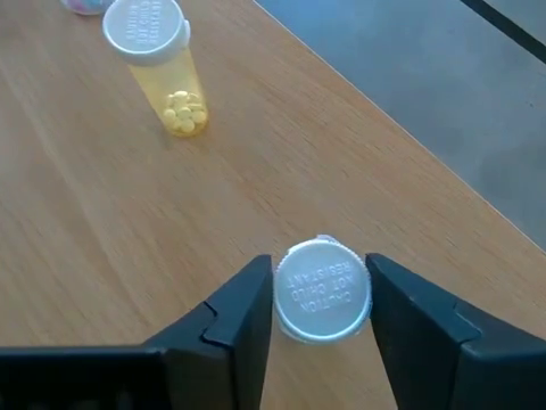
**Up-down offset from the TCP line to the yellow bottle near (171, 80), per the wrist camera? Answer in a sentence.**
Move 5.1 centimeters up.

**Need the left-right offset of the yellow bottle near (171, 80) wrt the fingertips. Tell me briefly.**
Roughly 5.7 centimeters to the left.

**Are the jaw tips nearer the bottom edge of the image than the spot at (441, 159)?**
Yes.

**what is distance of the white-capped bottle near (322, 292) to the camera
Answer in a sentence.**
I'd say 9.6 centimeters.

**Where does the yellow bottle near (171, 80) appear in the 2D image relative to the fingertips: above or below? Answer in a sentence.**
In the 2D image, the yellow bottle near (171, 80) is above the fingertips.

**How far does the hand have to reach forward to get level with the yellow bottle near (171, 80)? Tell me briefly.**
About 5.7 centimeters.

